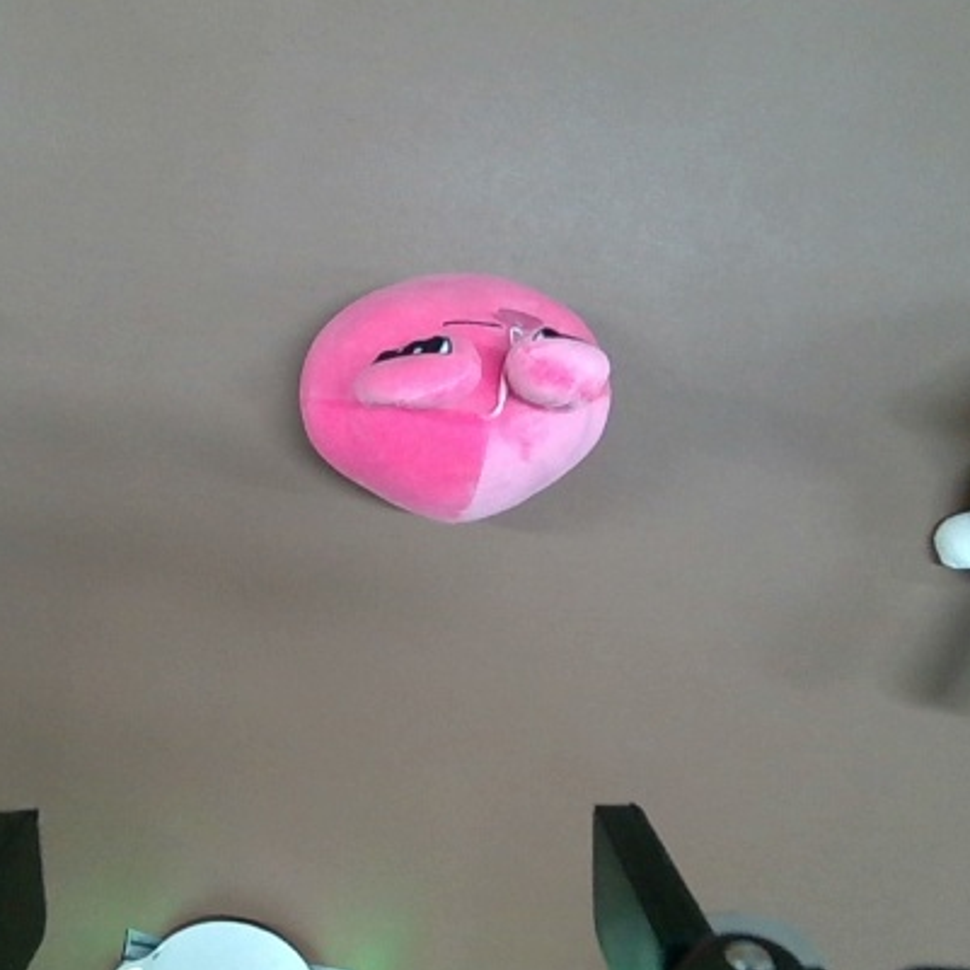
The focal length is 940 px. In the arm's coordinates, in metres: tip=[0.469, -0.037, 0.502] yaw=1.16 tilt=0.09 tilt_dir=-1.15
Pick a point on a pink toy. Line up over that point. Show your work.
Pink toy: at (446, 395)
Going straight down, the gripper lands at: (394, 464)
Gap right in the picture ≈ 0.029 m
Gap up in the picture ≈ 0.043 m
Picture right, in the arm's axes = (cos(yaw), sin(yaw)) = (cos(1.16), sin(1.16)) = (0.399, 0.917)
Picture up, in the arm's axes = (-sin(yaw), cos(yaw)) = (-0.917, 0.399)
Move = gap right × picture right + gap up × picture up = 0.029 × (0.399, 0.917) + 0.043 × (-0.917, 0.399) = (-0.028, 0.044) m
Target = tip + move = (0.469, -0.037) + (-0.028, 0.044) = (0.441, 0.007) m
Distance to move = √((-0.028)² + 0.044²) = 0.052 m
Lined up to begin with (within 0.02 m)? 0.052 ≥ 0.02, so no
